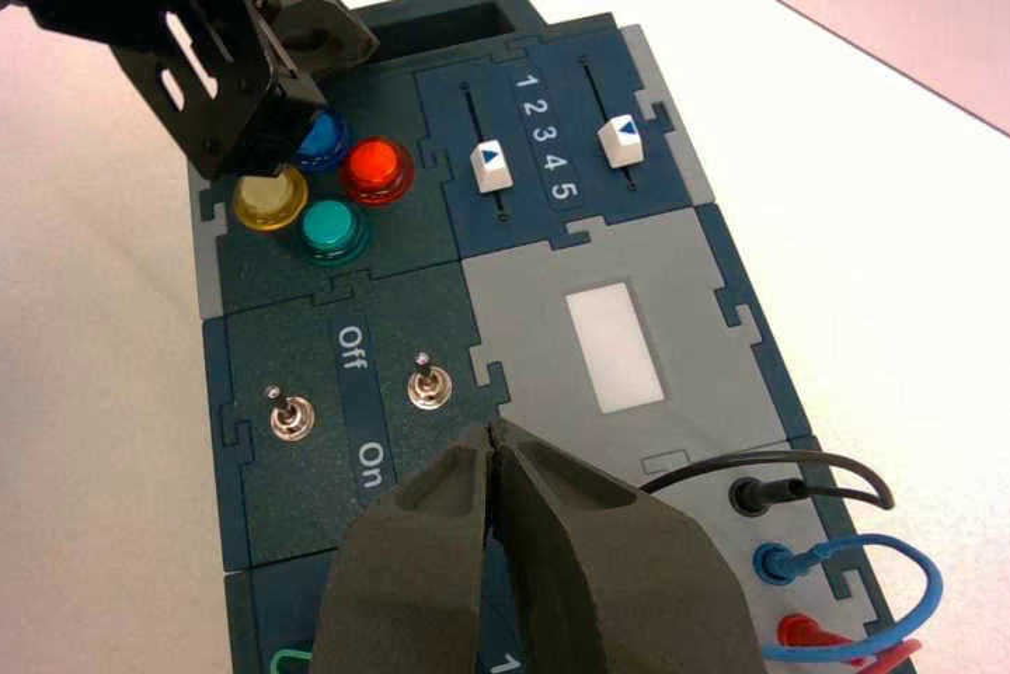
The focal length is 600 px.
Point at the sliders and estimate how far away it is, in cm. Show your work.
Position in the image: (490, 164)
Edges: (483, 142), (497, 190)
Apparent size = √((497 − 483)² + (190 − 142)²) = 50 px
Physical size ≈ 2.1 cm
Depth = focal length × physical size ÷ apparent size = 600 × 2.1 ÷ 50 = 25.2 cm
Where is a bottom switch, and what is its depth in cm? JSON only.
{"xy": [288, 416], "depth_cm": 23.0}
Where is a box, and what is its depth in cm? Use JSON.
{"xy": [286, 507], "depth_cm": 22.0}
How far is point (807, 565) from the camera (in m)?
0.186
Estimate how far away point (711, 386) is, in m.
0.225
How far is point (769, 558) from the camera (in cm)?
20.1
